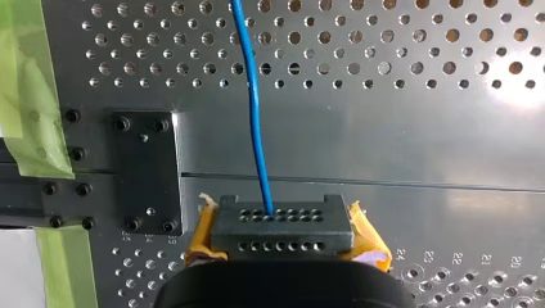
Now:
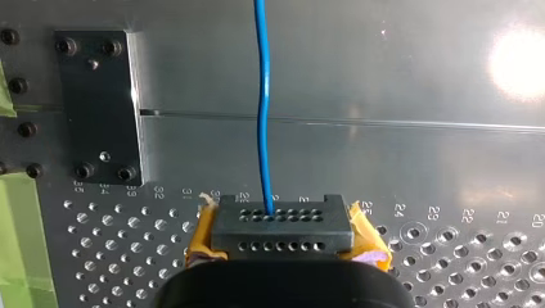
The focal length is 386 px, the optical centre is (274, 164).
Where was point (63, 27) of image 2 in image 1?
[119, 109]
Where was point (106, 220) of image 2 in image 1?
[148, 264]
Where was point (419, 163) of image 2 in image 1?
[415, 215]
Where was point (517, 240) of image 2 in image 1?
[499, 278]
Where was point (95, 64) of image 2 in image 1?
[146, 138]
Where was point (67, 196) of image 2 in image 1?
[115, 244]
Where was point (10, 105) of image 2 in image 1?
[69, 169]
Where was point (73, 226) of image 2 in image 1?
[120, 269]
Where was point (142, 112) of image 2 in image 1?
[183, 174]
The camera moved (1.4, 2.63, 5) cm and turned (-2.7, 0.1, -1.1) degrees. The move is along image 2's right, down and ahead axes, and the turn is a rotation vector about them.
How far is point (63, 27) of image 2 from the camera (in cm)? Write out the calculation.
Match in image 1: (119, 109)
Lens distortion: small
Corrected for the turn = (119, 109) rotated by (2.7, -0.1, 1.1) degrees = (118, 87)
Shift in y = 87 − 27 = 60 px
Pixels from centre = 87 − 164 = -77 px
Depth = (focal length × move down − pixels from centre × move ahead) ÷ shift = (386 × 2.63 − (-77) × 5) ÷ 60 = (1015.18 − (-385)) ÷ 60 = 1400.18 ÷ 60 = 23.3 cm
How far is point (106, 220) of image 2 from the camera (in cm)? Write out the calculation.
Match in image 1: (148, 264)
Lens distortion: small
Corrected for the turn = (148, 264) rotated by (2.7, -0.1, 1.1) degrees = (147, 242)
Shift in x = 147 − 106 = 41 px
Pixels from centre = 147 − 274 = -127 px
Depth = (focal length × move right − pixels from centre × move ahead) ÷ shift = (386 × 1.4 − (-127) × 5) ÷ 41 = (540.4 − (-635)) ÷ 41 = 1175.4 ÷ 41 = 28.7 cm
